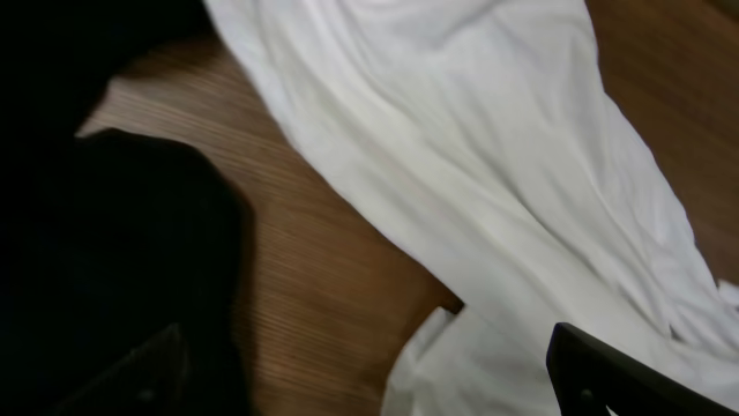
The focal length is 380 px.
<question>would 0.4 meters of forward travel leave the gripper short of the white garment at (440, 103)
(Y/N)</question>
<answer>N</answer>
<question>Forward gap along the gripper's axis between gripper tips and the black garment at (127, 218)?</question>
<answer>9.9 centimeters</answer>
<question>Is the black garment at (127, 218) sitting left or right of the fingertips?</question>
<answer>Left</answer>
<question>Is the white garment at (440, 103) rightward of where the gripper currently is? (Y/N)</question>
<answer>Y</answer>
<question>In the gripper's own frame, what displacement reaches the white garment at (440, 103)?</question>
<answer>Right by 4.8 centimeters, up by 2.5 centimeters, forward by 18.7 centimeters</answer>
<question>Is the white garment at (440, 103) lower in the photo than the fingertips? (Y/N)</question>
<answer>N</answer>
